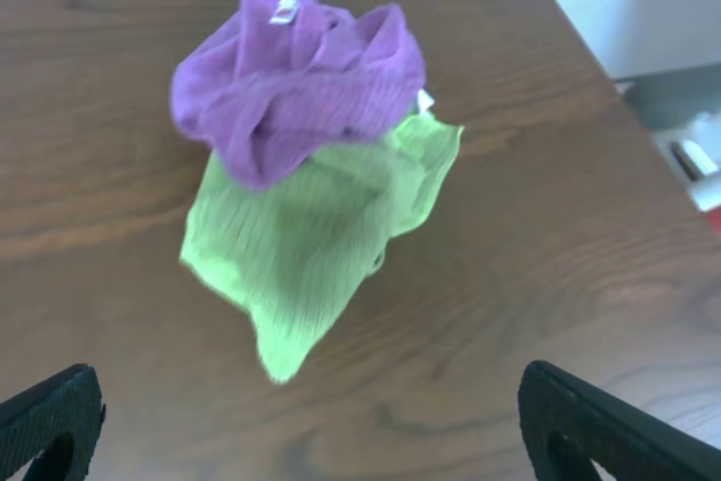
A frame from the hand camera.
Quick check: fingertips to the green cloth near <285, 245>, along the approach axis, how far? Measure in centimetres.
Estimated 19.5 centimetres.

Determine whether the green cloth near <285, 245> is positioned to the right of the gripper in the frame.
no

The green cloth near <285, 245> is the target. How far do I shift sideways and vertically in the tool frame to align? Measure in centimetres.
It's 1.4 centimetres to the left and 5.5 centimetres down.

